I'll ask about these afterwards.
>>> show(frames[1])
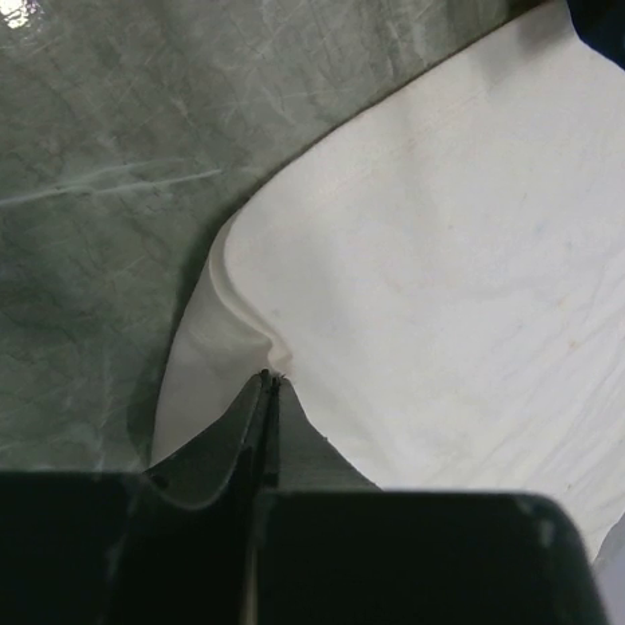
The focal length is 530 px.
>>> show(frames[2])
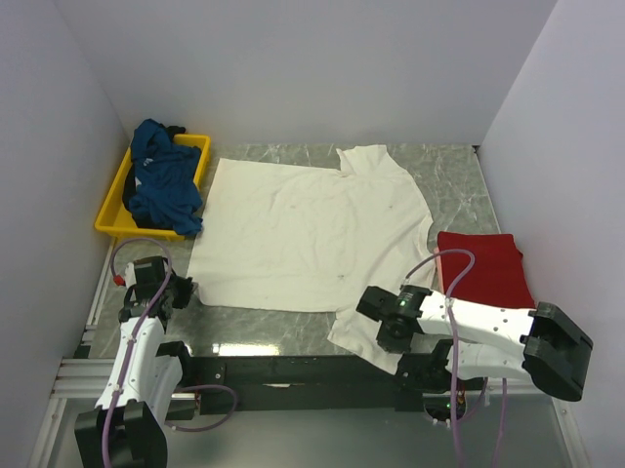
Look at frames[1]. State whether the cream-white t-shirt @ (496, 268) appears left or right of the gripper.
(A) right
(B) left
(A) right
